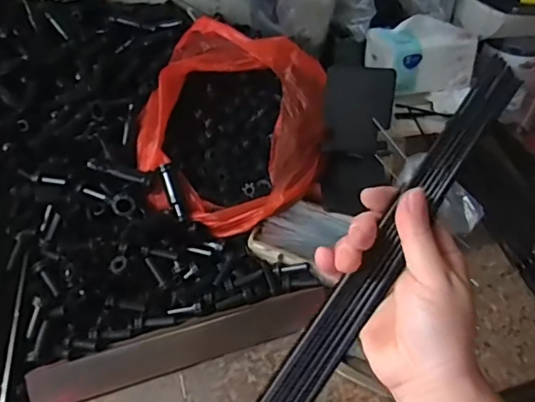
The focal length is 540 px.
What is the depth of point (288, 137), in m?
0.57
